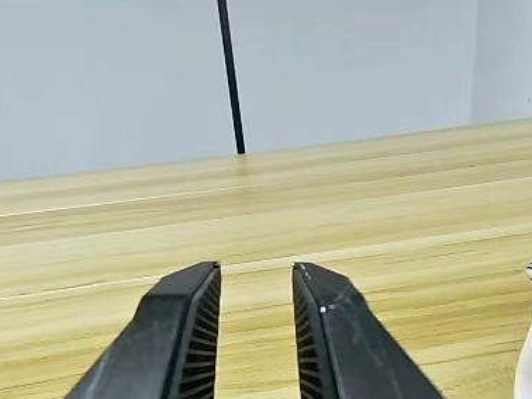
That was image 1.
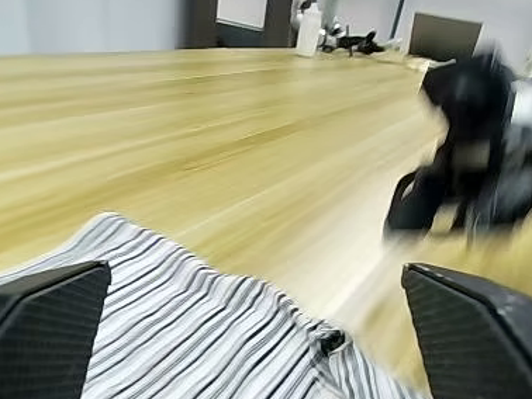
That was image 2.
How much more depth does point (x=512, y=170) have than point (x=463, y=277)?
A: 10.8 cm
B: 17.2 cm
B

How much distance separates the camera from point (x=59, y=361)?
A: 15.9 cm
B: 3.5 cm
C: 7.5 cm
C

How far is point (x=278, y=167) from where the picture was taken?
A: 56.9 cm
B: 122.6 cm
A

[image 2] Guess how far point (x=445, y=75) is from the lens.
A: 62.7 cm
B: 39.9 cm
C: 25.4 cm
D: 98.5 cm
C

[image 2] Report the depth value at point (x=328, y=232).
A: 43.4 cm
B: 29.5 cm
A

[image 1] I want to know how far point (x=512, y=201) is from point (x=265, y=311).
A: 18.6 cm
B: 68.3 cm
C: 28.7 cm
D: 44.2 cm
C

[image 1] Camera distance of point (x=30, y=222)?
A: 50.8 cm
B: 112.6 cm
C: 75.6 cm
A

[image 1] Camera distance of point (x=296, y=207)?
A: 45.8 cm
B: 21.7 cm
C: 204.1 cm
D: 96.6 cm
A

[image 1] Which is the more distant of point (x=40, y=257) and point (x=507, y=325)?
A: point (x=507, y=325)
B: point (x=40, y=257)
B

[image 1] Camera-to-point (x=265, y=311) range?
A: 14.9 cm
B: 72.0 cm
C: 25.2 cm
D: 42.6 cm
C

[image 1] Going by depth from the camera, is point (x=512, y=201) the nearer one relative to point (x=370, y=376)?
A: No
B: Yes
A

